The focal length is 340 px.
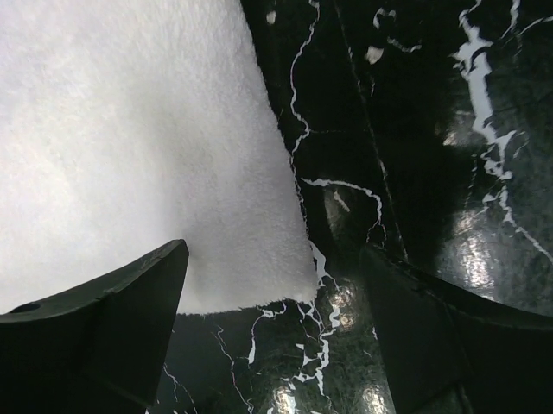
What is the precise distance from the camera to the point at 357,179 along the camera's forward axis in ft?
0.506

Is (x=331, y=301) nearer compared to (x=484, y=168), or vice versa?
(x=484, y=168)

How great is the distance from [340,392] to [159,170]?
0.154m

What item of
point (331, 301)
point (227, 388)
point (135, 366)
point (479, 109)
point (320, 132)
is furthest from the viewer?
point (227, 388)

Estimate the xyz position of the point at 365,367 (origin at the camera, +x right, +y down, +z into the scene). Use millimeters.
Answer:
(47, 84, 178)

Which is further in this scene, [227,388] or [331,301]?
[227,388]

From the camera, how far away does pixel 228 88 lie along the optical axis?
147 millimetres

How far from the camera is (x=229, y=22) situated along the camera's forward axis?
141mm

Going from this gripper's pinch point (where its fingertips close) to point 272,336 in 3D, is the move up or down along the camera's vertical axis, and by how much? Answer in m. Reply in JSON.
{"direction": "down", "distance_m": 0.054}

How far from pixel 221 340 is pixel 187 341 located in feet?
0.088

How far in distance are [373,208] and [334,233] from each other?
2.2 cm

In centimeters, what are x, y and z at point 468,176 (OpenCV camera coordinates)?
(7.9, -1.4, 13.9)

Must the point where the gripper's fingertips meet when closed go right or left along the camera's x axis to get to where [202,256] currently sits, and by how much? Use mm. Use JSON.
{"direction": "left", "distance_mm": 35}

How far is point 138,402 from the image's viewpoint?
3.94 inches

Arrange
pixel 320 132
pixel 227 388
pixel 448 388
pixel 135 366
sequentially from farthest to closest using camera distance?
pixel 227 388, pixel 320 132, pixel 135 366, pixel 448 388

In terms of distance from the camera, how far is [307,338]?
0.608 ft

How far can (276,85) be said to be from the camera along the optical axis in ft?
0.511

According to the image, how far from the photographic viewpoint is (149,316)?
108 mm

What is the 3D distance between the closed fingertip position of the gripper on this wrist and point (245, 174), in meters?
0.038

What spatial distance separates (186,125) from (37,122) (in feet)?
0.271

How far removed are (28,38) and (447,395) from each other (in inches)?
8.65

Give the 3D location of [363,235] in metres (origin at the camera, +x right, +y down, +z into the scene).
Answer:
(0.041, 0.012, 0.160)

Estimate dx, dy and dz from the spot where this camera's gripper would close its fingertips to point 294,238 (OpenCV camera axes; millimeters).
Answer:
(10, -6, 9)

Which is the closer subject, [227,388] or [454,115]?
[454,115]

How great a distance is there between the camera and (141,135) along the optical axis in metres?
0.159

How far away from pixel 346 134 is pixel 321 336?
108mm

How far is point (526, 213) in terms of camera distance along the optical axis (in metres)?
0.135
